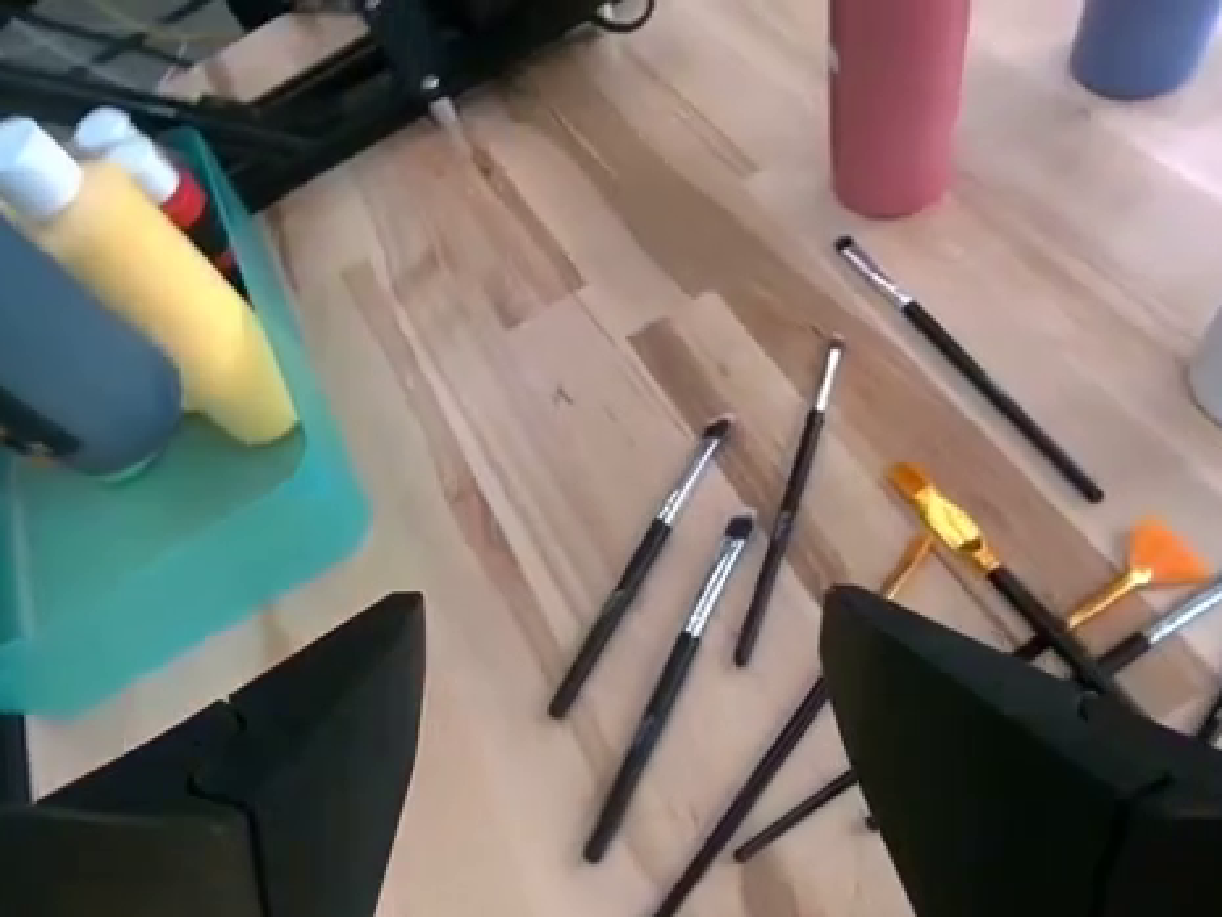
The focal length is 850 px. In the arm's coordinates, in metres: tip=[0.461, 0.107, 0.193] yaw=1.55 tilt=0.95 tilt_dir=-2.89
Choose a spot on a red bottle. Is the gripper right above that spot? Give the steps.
Red bottle: at (900, 38)
Going straight down, the gripper lands at: (812, 834)
Error right in the picture ≈ 0.076 m
Error up in the picture ≈ 0.244 m
Picture right, in the arm's axes = (cos(yaw), sin(yaw)) = (cos(1.55), sin(1.55)) = (0.021, 1.000)
Picture up, in the arm's axes = (-sin(yaw), cos(yaw)) = (-1.000, 0.021)
Move = error right * picture right + error up * picture up = 0.076 * (0.021, 1.000) + 0.244 * (-1.000, 0.021) = (-0.242, 0.081) m
Goal = tip + move = (0.461, 0.107) + (-0.242, 0.081) = (0.219, 0.188) m
Length of the move = sqrt((-0.242)^2 + 0.081^2) = 0.255 m
Lined up (within 0.02 m)? 0.255 >= 0.02, so no
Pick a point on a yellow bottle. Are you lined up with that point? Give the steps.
Yellow bottle: at (95, 222)
Going straight down, the gripper lands at: (812, 834)
Error right in the picture ≈ -0.204 m
Error up in the picture ≈ 0.190 m
Picture right, in the arm's axes = (cos(yaw), sin(yaw)) = (cos(1.55), sin(1.55)) = (0.021, 1.000)
Picture up, in the arm's axes = (-sin(yaw), cos(yaw)) = (-1.000, 0.021)
Move = error right * picture right + error up * picture up = -0.204 * (0.021, 1.000) + 0.190 * (-1.000, 0.021) = (-0.194, -0.200) m
Goal = tip + move = (0.461, 0.107) + (-0.194, -0.200) = (0.267, -0.093) m
Length of the move = sqrt((-0.194)^2 + (-0.200)^2) = 0.279 m
Lined up (within 0.02 m)? 0.279 >= 0.02, so no
